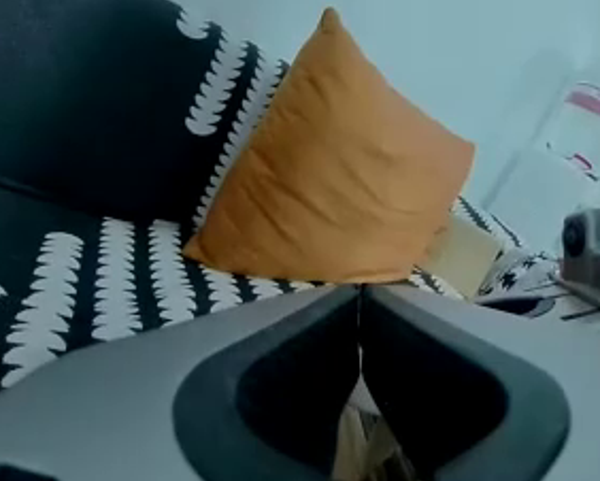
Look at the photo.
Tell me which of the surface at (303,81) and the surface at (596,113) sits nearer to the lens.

The surface at (303,81).

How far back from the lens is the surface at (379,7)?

About 537mm.

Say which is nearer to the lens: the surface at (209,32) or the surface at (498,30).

The surface at (209,32).

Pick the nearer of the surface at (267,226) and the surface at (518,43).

The surface at (267,226).

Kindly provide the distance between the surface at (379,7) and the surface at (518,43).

About 636mm.

